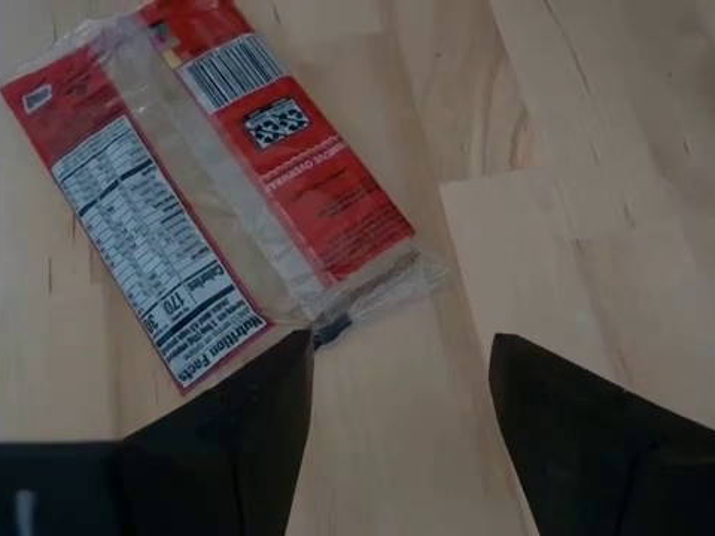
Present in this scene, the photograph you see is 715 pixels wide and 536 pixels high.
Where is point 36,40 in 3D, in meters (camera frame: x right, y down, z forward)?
(-0.146, -0.103, 0.220)

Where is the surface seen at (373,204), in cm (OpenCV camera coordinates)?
(0.6, -2.4, 18.4)

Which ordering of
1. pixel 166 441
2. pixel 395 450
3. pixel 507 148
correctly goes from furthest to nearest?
pixel 507 148, pixel 395 450, pixel 166 441

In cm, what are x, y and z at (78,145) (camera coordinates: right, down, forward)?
(-11.3, -5.0, 19.6)

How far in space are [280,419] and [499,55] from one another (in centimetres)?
19.5

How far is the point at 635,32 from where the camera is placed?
0.705ft

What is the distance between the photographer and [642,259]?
0.608 feet

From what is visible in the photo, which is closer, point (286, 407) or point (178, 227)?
point (286, 407)

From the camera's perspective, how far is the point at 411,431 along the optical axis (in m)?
0.169

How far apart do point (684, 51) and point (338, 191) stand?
170 millimetres

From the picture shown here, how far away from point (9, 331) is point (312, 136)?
0.450 feet

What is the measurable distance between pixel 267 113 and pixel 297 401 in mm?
139

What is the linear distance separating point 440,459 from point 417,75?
157mm

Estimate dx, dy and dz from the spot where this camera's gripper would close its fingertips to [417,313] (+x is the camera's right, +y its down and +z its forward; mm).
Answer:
(11, -3, 72)

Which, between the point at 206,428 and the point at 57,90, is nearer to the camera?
the point at 206,428

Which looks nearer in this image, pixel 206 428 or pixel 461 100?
pixel 206 428

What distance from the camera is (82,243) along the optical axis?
193mm

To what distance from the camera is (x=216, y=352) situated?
17.4cm

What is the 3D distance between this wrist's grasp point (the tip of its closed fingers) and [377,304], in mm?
73

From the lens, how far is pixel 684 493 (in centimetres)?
5.0

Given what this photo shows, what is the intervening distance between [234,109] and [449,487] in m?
0.163

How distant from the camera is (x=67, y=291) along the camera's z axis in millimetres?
187

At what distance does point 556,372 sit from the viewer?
3.21 inches

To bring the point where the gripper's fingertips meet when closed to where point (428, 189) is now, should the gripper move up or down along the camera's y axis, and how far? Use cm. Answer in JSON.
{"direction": "up", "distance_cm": 5.2}

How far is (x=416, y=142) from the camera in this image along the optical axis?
20.1 centimetres

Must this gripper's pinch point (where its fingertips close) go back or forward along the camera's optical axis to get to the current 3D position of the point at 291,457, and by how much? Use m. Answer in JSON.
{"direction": "back", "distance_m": 0.025}

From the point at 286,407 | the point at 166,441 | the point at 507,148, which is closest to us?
the point at 166,441
